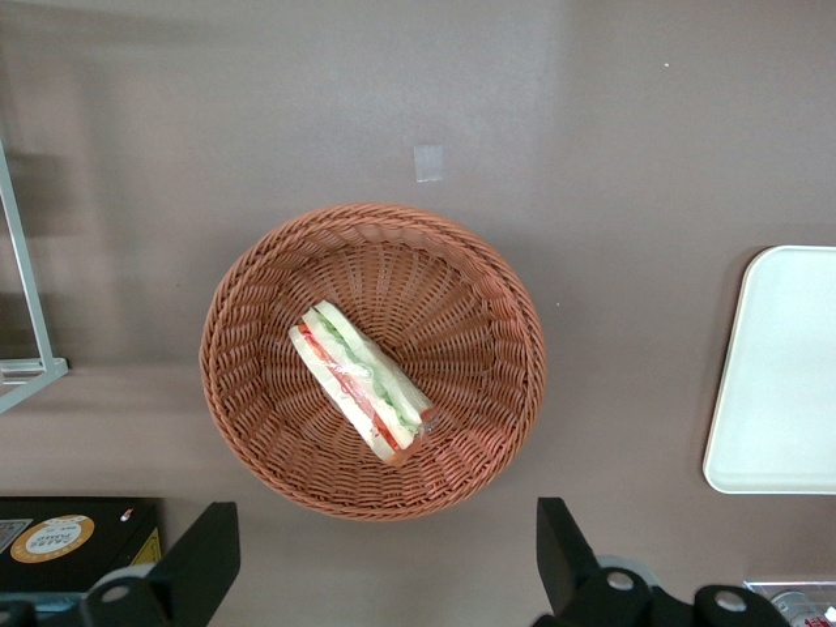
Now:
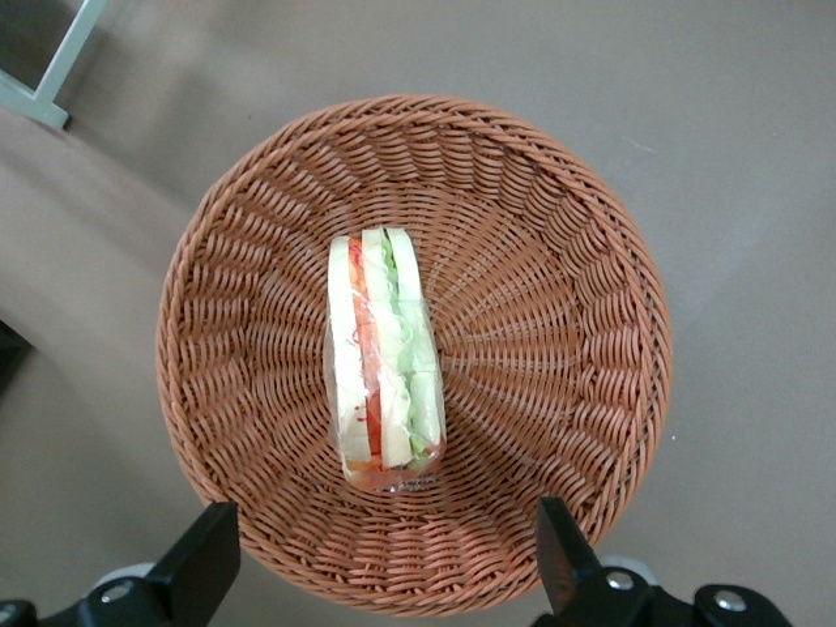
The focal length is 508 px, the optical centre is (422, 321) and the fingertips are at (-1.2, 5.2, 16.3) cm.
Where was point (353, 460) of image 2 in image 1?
[384, 456]
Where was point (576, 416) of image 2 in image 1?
[494, 370]
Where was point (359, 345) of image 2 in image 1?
[350, 394]
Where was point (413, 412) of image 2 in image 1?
[399, 413]
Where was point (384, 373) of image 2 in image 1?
[373, 402]
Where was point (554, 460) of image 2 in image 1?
[488, 400]
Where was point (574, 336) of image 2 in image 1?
[481, 321]
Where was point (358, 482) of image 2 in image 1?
[393, 462]
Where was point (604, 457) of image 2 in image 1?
[516, 395]
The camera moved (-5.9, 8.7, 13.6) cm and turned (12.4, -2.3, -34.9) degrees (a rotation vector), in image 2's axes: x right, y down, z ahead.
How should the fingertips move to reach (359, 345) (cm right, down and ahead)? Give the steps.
In image 1: (350, 394)
Lens distortion: small
Without the rotation = (350, 394) rotated by (-12.4, 2.3, 34.9) degrees = (304, 452)
Parallax in y = 452 - 345 = 107 px
Pixels from centre = 452 - 321 = 131 px
Depth = (focal length * move down - pixels from centre * move ahead) / parallax = (508 * 8.7 - 131 * 13.6) / 107 = (4419.6 - 1781.6) / 107 = 2638 / 107 = 24.7 cm
Right of the camera = (x - centre x) * depth / focal length = (359 - 422) * 24.7 / 508 = -3.1 cm
Down from the camera = (y - centre y) * depth / focal length = (345 - 321) * 24.7 / 508 = 1.2 cm
From the fingertips = (right, down, depth) - fingertips = (-3.1, 1.2, 24.7) - (-1.2, 5.2, 16.3) = (-1.9, -4.0, 8.4) cm
Is that point where the fingertips would close? no
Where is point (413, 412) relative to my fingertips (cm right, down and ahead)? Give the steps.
In image 1: (399, 413)
Lens distortion: small
Without the rotation = (399, 413) rotated by (-12.4, 2.3, 34.9) degrees = (332, 499)
Parallax in y = 499 - 412 = 87 px
Pixels from centre = 499 - 321 = 178 px
Depth = (focal length * move down - pixels from centre * move ahead) / parallax = (508 * 8.7 - 178 * 13.6) / 87 = (4419.6 - 2420.8) / 87 = 1998.8 / 87 = 23.0 cm
Right of the camera = (x - centre x) * depth / focal length = (413 - 422) * 23.0 / 508 = -0.4 cm
Down from the camera = (y - centre y) * depth / focal length = (412 - 321) * 23.0 / 508 = 4.1 cm
From the fingertips = (right, down, depth) - fingertips = (-0.4, 4.1, 23.0) - (-1.2, 5.2, 16.3) = (0.8, -1.1, 6.7) cm
Is that point where the fingertips would close? no
